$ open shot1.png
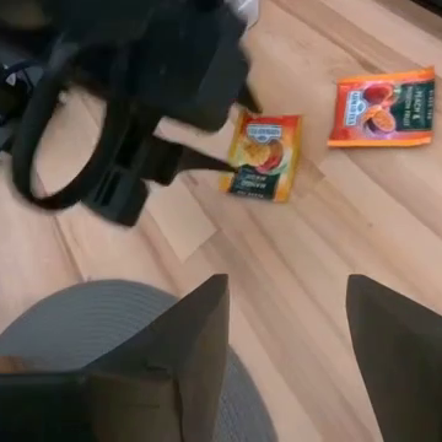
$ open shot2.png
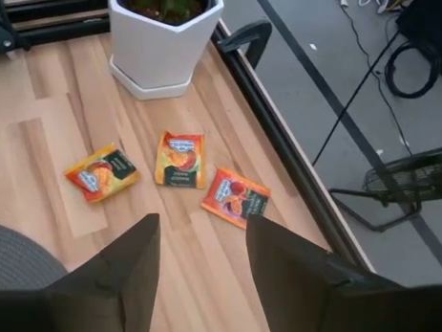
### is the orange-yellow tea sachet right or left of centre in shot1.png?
right

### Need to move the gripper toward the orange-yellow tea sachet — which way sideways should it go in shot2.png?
left

